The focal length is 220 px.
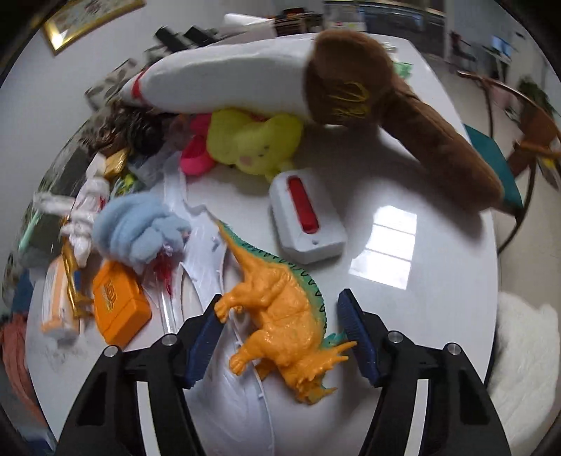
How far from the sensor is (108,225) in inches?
5.05

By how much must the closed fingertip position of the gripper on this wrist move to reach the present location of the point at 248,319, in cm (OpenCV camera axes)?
(-2.3, 1.2, 0.2)

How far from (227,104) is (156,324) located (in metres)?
0.195

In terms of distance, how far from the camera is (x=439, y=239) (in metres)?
0.136

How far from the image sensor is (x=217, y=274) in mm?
147

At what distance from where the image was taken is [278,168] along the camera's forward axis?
163 mm

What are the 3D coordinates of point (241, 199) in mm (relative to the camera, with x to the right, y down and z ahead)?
(-36, -37, 182)

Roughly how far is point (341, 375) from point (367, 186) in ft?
0.468

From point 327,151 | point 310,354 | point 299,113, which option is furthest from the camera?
point 327,151

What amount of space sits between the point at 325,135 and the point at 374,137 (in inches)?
2.02

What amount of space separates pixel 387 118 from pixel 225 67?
0.414 ft

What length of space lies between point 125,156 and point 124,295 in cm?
21.0

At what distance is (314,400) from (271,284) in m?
0.074

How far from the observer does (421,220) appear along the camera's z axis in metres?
0.144

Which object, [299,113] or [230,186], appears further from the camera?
[230,186]

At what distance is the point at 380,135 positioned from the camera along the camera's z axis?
7.36 inches

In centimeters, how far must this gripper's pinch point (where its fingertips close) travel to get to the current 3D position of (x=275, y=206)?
6.7

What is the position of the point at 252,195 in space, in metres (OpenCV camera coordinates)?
(-0.025, -0.040, 0.181)

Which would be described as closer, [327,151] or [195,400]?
[195,400]

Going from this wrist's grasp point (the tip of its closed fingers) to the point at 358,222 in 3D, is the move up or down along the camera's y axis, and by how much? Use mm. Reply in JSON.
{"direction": "up", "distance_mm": 52}

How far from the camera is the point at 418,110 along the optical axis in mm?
108

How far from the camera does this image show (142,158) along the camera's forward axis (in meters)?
0.219

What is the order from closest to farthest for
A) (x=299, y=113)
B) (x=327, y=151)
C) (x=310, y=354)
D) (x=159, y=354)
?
1. (x=159, y=354)
2. (x=310, y=354)
3. (x=299, y=113)
4. (x=327, y=151)

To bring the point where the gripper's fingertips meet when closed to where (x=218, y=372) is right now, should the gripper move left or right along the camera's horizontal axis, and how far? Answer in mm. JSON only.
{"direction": "left", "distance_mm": 42}

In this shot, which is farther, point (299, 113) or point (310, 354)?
point (299, 113)

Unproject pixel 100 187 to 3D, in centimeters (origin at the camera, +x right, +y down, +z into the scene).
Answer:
(-21.4, -6.6, 18.1)

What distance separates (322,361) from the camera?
0.305 feet
